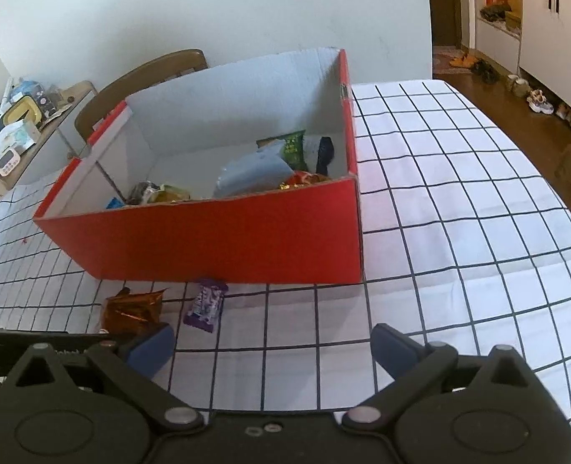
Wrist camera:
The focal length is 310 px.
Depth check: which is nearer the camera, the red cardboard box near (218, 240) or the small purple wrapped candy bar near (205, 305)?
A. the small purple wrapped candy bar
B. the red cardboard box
B
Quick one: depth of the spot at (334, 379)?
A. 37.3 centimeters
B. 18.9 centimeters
B
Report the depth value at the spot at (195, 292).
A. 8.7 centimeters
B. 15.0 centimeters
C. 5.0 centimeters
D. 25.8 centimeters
D
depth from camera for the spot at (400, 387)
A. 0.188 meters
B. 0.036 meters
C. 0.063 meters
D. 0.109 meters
C
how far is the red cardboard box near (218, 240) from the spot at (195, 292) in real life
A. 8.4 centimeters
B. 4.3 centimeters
A
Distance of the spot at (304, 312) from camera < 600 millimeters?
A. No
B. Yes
B
